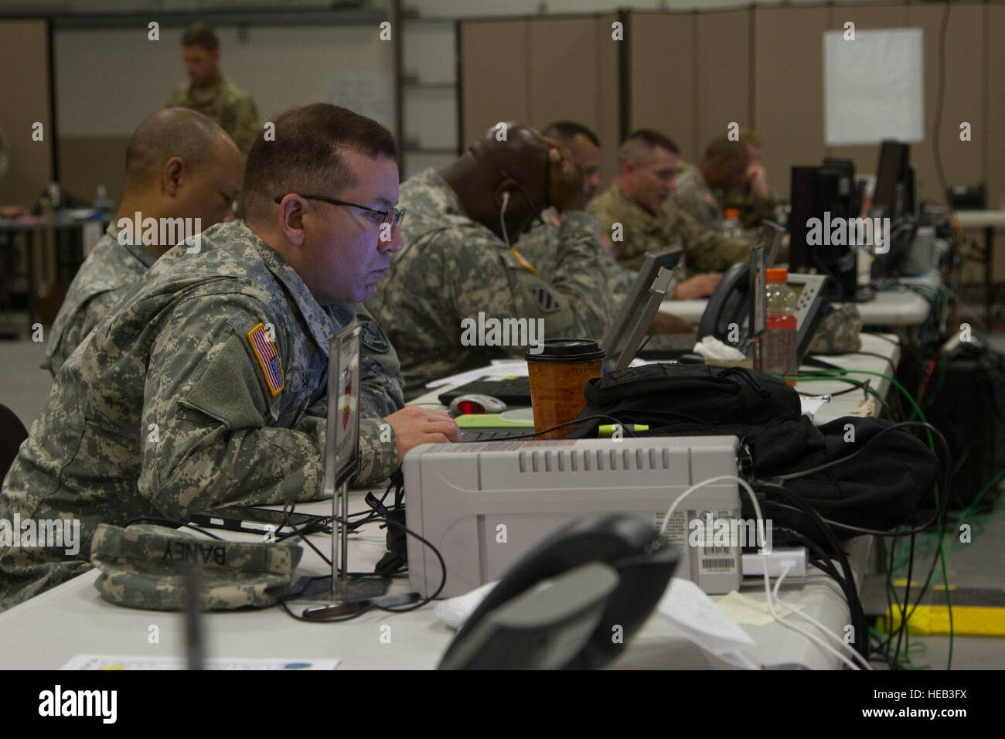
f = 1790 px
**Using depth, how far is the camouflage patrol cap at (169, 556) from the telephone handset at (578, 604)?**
77 centimeters

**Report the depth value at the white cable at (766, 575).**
192 centimeters

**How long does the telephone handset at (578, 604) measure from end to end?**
20 centimeters

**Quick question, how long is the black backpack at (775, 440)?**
44 centimeters

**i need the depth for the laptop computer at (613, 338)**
293 centimeters

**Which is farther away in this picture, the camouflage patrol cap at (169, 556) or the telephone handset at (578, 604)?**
the camouflage patrol cap

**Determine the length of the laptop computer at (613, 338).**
45 centimeters

